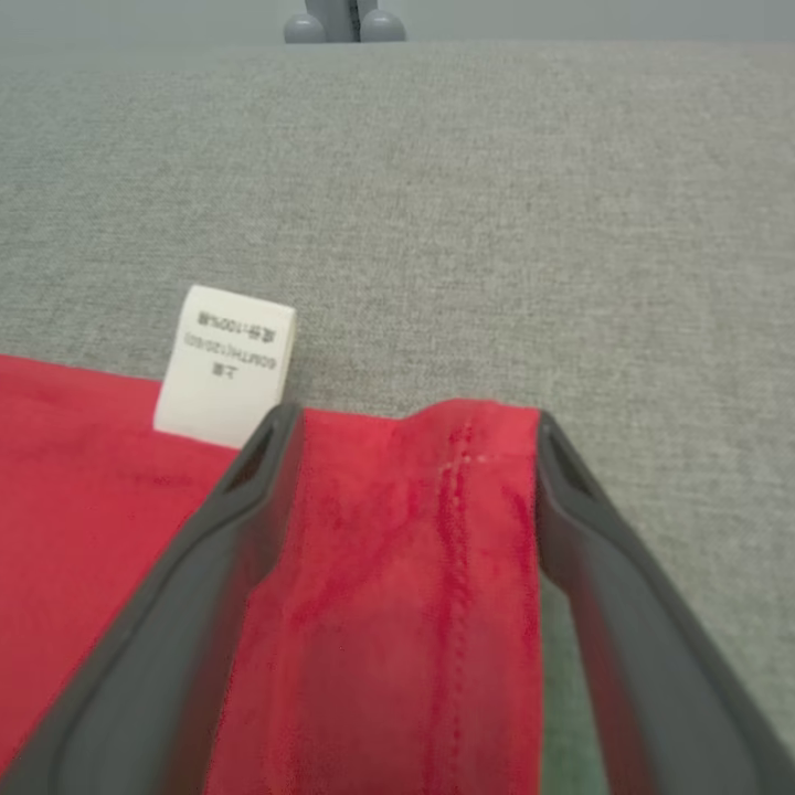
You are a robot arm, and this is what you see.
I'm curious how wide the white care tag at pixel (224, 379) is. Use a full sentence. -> Measured across, the white care tag at pixel (224, 379) comes to 0.024 metres.
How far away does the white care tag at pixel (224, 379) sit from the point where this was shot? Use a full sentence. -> Measured from the camera, the white care tag at pixel (224, 379) is 0.107 metres away.
